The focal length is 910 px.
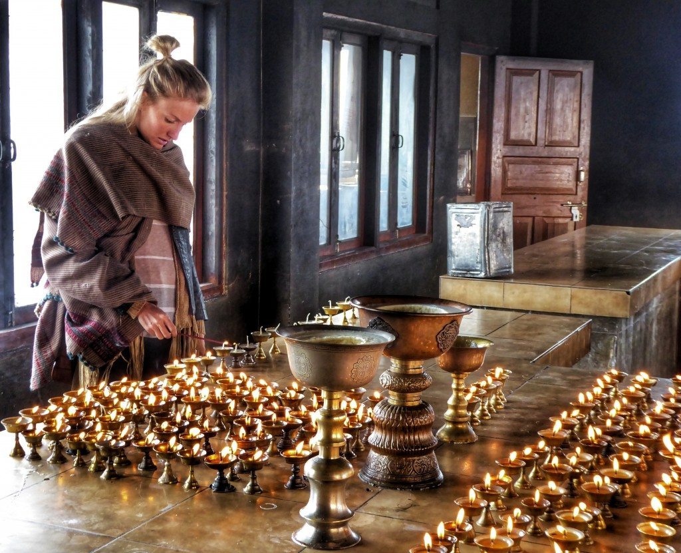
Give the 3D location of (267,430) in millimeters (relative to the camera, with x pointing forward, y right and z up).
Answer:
(2631, -210, -443)

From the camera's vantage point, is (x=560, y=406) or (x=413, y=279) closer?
(x=560, y=406)

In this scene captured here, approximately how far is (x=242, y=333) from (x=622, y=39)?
7028 mm

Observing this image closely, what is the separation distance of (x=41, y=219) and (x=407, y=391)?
1402 mm

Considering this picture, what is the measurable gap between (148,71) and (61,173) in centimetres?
43

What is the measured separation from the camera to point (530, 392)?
11.5 ft

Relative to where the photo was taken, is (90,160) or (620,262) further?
(620,262)

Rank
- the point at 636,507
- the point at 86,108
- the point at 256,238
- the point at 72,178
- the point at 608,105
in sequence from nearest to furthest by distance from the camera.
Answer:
the point at 636,507, the point at 72,178, the point at 86,108, the point at 256,238, the point at 608,105

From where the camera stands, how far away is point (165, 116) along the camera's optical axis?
9.78 ft

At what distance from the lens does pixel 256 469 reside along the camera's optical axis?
7.77 feet

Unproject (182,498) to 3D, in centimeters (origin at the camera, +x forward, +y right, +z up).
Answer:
(232, -40, -56)

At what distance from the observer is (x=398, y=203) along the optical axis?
854 centimetres

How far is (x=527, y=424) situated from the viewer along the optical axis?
3068 mm

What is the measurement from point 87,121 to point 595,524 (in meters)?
2.02

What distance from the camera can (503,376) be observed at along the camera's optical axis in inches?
136

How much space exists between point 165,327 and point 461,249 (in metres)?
3.34

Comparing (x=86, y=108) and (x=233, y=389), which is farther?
(x=86, y=108)

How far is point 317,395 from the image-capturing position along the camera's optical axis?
3.18 metres

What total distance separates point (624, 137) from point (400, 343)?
32.0 ft

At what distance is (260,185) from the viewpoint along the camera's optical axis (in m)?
6.48

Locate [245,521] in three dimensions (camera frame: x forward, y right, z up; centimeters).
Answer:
(219, -23, -59)

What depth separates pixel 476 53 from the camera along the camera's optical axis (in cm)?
970

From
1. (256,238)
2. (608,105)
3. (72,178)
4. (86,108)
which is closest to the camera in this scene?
(72,178)
